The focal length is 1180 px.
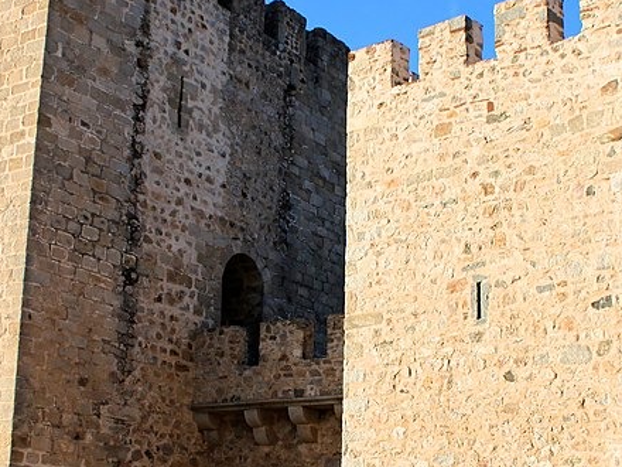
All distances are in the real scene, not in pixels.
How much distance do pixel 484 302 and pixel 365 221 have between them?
1373 millimetres

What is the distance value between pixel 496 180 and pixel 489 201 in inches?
6.6

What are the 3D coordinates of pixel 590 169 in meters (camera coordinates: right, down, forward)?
(1.99, -0.46, 8.43)

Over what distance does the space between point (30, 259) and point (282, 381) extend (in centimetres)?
255

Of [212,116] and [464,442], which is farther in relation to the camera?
[212,116]

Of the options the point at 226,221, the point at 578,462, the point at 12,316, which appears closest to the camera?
the point at 578,462

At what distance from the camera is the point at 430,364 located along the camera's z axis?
8828mm

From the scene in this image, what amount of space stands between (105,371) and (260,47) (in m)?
4.58

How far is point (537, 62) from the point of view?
894 cm

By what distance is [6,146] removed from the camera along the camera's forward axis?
10661 millimetres

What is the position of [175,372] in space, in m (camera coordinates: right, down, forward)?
(-1.30, 1.35, 11.38)

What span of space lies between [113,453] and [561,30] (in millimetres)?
5311

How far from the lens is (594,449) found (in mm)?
7827

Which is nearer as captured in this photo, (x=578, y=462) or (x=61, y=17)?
(x=578, y=462)

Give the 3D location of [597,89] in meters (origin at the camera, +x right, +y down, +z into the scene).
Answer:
(2.06, -1.03, 8.56)

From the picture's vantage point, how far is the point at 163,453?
11091mm

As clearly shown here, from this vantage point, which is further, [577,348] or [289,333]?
[289,333]

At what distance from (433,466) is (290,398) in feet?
8.16

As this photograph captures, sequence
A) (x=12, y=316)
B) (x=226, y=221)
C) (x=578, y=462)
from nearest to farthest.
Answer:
1. (x=578, y=462)
2. (x=12, y=316)
3. (x=226, y=221)

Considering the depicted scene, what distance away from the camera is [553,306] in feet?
27.2

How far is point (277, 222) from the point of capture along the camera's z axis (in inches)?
519

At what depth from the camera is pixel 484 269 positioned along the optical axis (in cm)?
875

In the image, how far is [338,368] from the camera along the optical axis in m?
10.7
